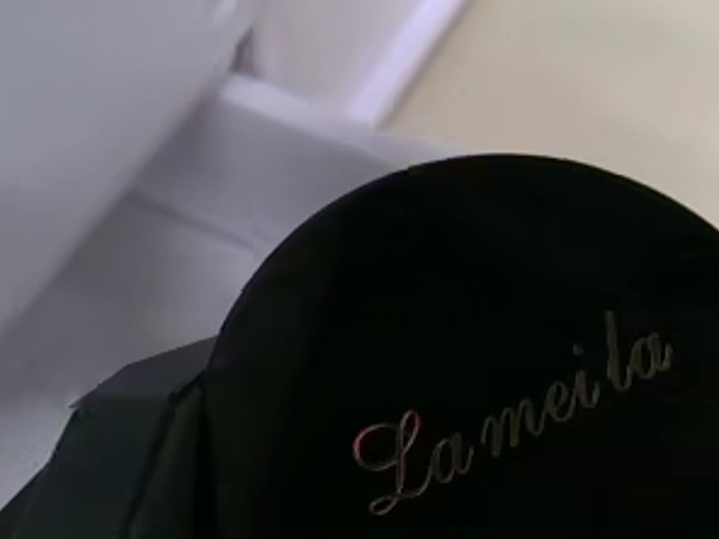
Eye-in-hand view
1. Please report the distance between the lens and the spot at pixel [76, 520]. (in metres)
0.064
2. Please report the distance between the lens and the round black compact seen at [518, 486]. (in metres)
0.075
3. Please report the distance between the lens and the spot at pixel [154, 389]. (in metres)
0.078
